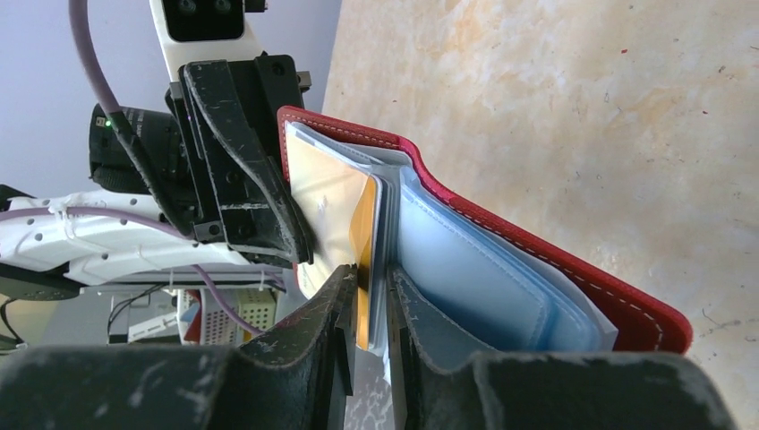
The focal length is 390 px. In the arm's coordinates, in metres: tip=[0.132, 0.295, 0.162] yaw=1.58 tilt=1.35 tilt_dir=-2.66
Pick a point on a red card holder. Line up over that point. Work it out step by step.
Red card holder: pixel (654, 327)
Where the gripper would land: (612, 278)
Gap right in the picture: about 0.084 m
Gap up in the picture: about -0.015 m
Picture right, in the arm's axes = (cos(yaw), sin(yaw)) = (cos(1.58), sin(1.58)) = (-0.009, 1.000)
Picture up, in the arm's axes = (-sin(yaw), cos(yaw)) = (-1.000, -0.009)
Move = gap right * picture right + gap up * picture up = 0.084 * (-0.009, 1.000) + (-0.015) * (-1.000, -0.009) = (0.014, 0.084) m
New position = tip + move = (0.132, 0.295) + (0.014, 0.084) = (0.146, 0.379) m
Length of the move = sqrt(0.014^2 + 0.084^2) = 0.085 m
Already lined up (within 0.02 m)? 0.085 >= 0.02, so no
